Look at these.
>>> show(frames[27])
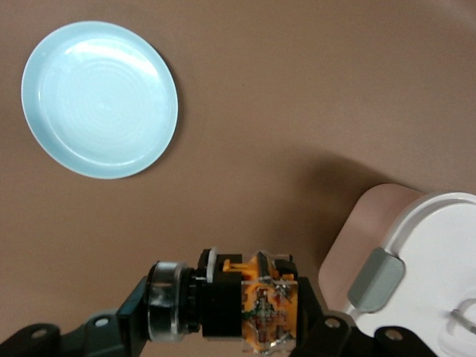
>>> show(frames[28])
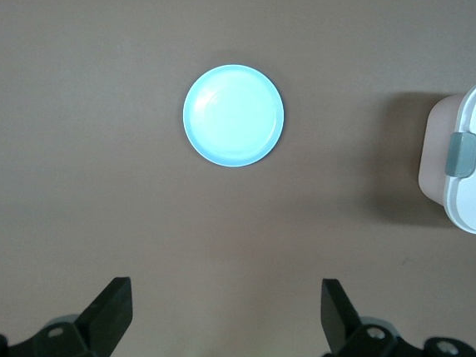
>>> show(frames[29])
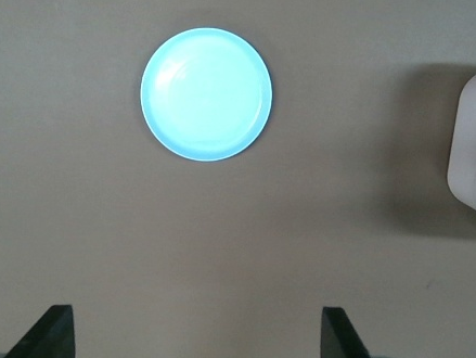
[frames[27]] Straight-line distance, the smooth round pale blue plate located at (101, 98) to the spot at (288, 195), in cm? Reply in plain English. Around 27.8 centimeters, point to point.
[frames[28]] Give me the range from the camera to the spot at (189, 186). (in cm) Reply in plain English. I'd say 63.7 centimeters.
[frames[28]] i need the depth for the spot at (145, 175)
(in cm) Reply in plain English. It's about 63.6 centimeters away.
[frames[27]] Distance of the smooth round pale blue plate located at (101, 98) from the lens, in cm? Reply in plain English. The depth is 39.1 centimeters.
